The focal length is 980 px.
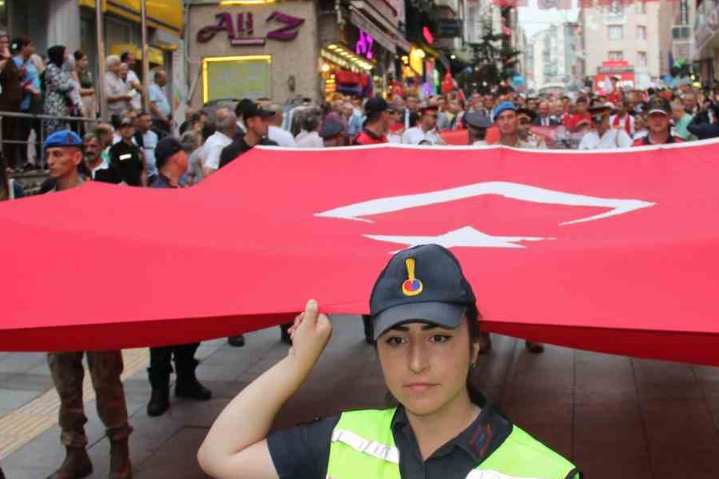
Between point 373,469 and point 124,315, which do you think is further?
point 124,315

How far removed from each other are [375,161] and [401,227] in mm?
1408

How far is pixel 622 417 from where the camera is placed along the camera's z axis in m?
6.67

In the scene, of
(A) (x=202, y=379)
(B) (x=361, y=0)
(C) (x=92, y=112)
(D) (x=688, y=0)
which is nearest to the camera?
(A) (x=202, y=379)

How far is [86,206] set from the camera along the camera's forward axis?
454 centimetres

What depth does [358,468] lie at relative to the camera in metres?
2.00

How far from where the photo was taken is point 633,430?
21.0 feet

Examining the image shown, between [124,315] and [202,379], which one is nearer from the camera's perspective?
[124,315]

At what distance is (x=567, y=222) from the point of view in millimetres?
4474

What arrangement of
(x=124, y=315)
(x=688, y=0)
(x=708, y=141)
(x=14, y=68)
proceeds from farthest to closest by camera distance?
(x=688, y=0) > (x=14, y=68) > (x=708, y=141) > (x=124, y=315)

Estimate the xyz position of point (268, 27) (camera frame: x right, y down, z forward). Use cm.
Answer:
(-227, -533, 2525)

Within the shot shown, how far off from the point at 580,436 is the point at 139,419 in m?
3.08

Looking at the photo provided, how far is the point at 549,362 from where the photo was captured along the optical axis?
27.1 ft

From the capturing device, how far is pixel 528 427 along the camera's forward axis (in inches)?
255

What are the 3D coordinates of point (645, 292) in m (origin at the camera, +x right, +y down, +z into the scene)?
(0.87, 0.16, 2.93)

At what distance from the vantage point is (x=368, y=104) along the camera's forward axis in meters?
9.02

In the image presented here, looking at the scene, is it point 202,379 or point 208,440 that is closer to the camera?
point 208,440

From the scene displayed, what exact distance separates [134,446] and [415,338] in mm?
4911

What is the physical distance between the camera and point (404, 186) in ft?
17.6

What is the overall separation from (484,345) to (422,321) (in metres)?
5.86

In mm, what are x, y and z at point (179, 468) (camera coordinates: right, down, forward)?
(-1093, 1398, 6021)

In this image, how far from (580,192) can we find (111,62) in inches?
468

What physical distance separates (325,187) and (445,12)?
47163mm
